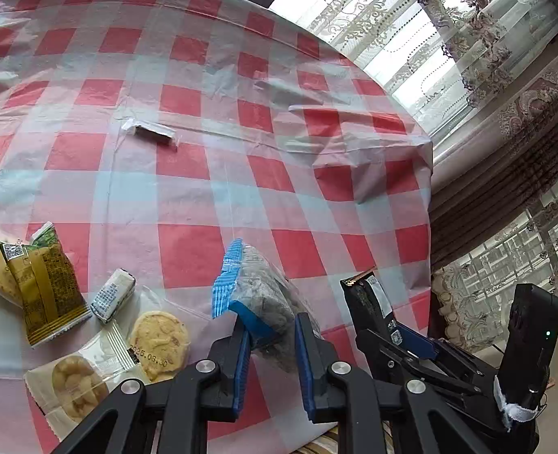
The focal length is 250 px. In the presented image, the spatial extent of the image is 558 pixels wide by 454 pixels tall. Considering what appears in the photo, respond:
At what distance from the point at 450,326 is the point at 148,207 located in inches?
77.96

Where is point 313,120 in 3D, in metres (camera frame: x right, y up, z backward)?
(0.056, 0.174, -0.380)

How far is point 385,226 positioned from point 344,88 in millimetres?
269

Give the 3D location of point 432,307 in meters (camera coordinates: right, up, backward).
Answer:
(1.187, -0.582, -1.591)

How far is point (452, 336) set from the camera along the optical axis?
1.396 meters

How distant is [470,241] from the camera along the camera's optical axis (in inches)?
49.88

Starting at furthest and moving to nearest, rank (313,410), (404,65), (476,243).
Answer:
(476,243) > (404,65) > (313,410)

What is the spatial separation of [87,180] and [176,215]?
88mm

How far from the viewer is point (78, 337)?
4.20 inches

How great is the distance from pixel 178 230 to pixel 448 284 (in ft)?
6.256

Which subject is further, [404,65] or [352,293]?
[404,65]

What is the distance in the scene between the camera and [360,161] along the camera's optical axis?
0.359 metres

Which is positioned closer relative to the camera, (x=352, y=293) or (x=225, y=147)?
(x=352, y=293)

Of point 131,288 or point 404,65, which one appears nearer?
point 131,288

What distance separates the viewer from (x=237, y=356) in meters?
0.081

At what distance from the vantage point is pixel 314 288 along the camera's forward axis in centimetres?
24.4

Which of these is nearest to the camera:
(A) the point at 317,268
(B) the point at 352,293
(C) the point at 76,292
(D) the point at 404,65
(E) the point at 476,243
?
(C) the point at 76,292

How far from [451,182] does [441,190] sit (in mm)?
60

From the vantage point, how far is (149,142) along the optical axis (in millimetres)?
224

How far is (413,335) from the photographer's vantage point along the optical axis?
0.190 meters

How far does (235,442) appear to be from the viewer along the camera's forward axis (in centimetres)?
12.1

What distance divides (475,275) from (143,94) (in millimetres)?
1952

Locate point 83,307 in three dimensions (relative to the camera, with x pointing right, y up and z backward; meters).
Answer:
(-0.123, -0.047, -0.116)
